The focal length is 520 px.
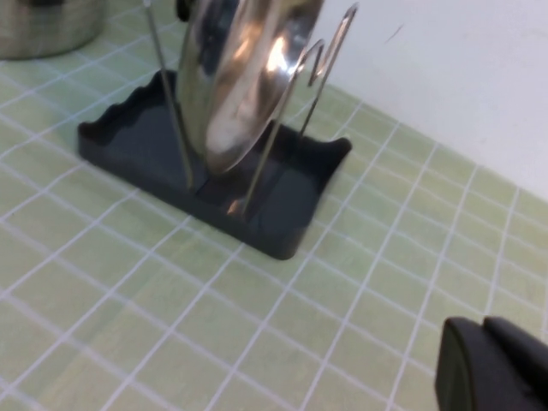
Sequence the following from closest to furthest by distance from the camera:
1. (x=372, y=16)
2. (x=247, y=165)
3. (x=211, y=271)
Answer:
(x=211, y=271) → (x=247, y=165) → (x=372, y=16)

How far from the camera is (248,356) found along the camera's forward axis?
335mm

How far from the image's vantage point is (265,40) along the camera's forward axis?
39.9 centimetres

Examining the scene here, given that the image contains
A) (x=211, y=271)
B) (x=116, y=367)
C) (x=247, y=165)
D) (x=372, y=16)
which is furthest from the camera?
(x=372, y=16)

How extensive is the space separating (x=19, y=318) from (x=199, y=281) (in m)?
0.11

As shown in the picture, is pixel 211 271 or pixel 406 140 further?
pixel 406 140

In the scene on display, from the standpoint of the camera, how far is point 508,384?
0.286ft

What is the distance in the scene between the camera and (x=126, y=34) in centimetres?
54.8

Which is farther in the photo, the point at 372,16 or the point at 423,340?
the point at 372,16

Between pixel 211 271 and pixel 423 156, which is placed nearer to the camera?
pixel 211 271

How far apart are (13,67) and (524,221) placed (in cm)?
49.8

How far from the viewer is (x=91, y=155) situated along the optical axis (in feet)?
1.34

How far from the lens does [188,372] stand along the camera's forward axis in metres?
0.32

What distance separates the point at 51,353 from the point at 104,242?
0.287 feet

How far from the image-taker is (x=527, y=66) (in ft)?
1.60

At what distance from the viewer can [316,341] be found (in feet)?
1.17

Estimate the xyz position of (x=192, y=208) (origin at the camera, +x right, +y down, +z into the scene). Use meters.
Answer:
(-0.062, -0.006, 0.400)

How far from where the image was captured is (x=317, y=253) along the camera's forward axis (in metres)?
0.41

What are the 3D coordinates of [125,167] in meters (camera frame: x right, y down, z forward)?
(-0.114, -0.038, 0.403)

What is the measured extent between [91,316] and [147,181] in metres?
0.12

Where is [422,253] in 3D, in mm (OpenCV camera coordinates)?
(127, 32, 442)

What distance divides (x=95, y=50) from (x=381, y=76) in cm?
29.5

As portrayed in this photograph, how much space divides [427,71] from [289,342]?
331 millimetres
